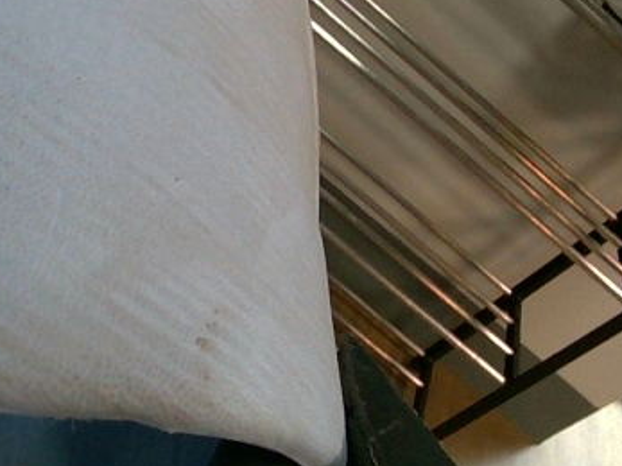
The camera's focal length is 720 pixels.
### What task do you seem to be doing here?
Possibly handling something near a rack

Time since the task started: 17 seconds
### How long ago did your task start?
Your task started 17 seconds ago.

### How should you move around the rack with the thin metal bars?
Move slowly and keep clear of the bars so you don't snag or bump them.

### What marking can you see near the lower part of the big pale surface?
Small brownish spots

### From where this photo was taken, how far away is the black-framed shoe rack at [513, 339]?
Approx. 72.1 cm.

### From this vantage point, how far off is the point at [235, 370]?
Approx. 6.9 cm.

